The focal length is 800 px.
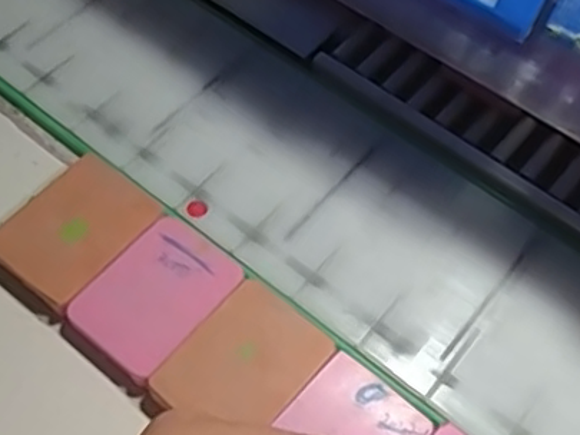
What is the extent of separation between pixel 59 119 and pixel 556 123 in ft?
0.844

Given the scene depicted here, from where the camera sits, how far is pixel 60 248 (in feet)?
1.251

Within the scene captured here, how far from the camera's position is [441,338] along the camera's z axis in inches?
14.67

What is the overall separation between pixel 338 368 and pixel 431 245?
0.276 ft

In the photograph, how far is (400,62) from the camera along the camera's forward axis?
461 millimetres

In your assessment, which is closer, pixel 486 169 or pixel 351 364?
pixel 351 364

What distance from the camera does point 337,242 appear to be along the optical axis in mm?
397

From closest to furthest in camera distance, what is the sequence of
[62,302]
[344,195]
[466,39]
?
[466,39] < [62,302] < [344,195]

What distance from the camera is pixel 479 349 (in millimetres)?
370

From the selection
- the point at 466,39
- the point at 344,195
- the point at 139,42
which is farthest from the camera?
the point at 139,42

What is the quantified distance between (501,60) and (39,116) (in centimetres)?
24.8

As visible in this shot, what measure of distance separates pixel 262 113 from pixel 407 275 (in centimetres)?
12.1

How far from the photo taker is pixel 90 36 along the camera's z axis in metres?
0.458

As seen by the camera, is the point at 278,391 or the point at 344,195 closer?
the point at 278,391

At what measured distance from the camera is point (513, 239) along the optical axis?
0.399 metres

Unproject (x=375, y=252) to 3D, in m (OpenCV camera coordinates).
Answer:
(0.042, 0.017, 0.394)

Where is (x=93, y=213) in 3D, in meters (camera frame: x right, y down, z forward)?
(-0.096, -0.002, 0.393)

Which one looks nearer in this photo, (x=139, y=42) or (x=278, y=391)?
(x=278, y=391)

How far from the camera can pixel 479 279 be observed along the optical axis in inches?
15.26

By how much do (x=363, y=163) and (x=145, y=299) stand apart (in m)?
0.133

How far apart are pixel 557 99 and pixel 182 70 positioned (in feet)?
0.693

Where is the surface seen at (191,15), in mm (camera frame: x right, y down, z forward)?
(-58, -118, 470)

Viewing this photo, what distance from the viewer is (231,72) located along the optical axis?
0.450m
